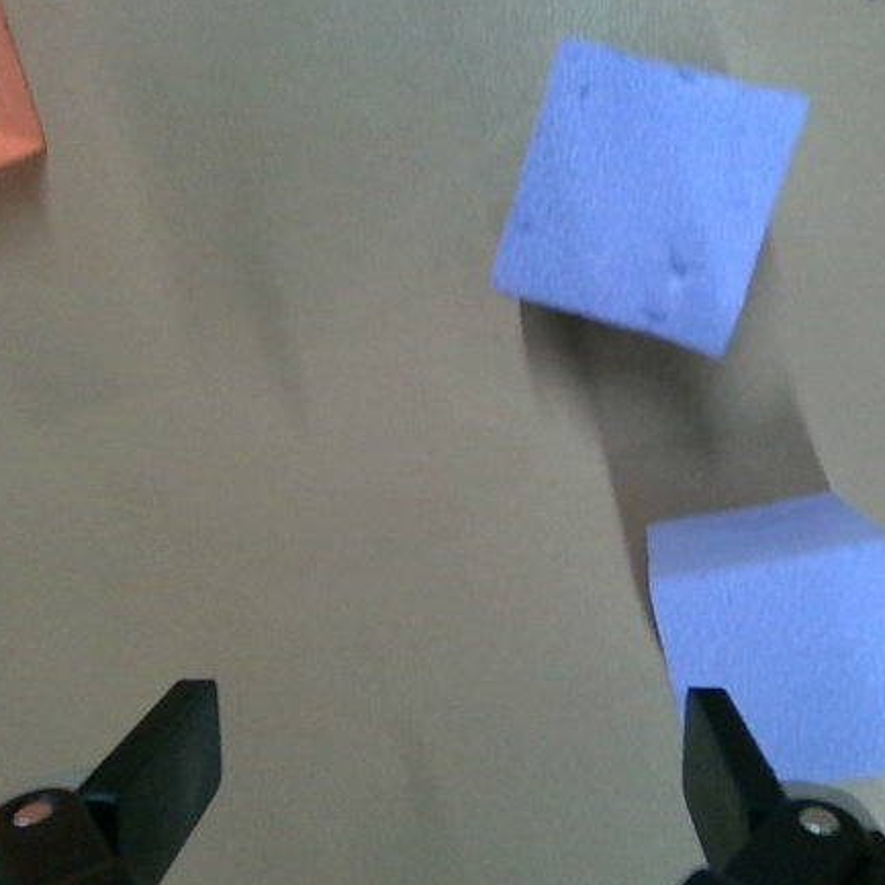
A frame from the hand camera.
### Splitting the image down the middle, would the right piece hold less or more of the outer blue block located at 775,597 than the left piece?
more

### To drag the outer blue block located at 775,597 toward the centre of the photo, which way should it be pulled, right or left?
left

